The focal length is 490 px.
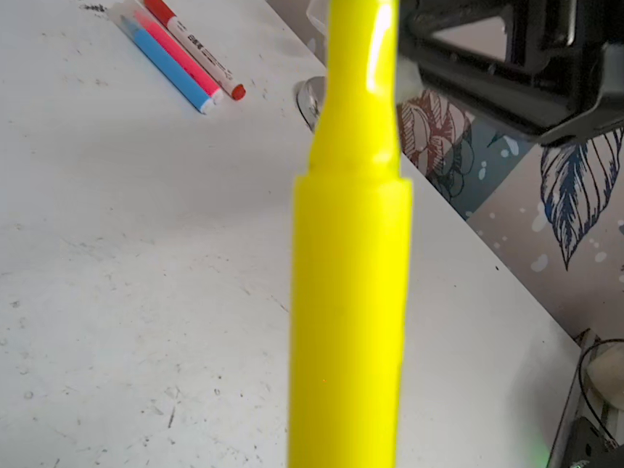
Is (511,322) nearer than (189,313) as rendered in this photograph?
No

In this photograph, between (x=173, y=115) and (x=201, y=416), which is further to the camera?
(x=173, y=115)

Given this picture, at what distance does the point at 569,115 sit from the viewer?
178mm

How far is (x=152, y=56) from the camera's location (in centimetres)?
47.4

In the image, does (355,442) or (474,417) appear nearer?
(355,442)

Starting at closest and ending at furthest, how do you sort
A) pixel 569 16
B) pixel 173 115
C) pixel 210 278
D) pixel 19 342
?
1. pixel 569 16
2. pixel 19 342
3. pixel 210 278
4. pixel 173 115

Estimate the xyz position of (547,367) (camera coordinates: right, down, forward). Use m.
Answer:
(0.259, 0.137, 0.520)

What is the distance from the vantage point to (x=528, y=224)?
67.2 cm

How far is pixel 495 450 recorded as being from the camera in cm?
38.3

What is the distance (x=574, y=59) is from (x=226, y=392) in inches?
9.12

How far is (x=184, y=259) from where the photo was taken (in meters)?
0.336

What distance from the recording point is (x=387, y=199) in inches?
2.23

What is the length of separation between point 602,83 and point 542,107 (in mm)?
24

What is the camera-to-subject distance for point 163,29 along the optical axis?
50.0 cm

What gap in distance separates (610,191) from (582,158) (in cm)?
5.2

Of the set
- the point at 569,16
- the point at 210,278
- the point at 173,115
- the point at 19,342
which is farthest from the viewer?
the point at 173,115

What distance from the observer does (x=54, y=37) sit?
420 mm

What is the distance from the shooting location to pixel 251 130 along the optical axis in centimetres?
49.8

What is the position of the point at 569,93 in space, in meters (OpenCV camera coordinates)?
(0.092, -0.047, 0.175)

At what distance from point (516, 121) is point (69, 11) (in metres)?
0.415

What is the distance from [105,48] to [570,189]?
0.559m

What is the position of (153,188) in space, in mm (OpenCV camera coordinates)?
(-115, -30, 366)

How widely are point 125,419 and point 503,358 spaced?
1.226 feet
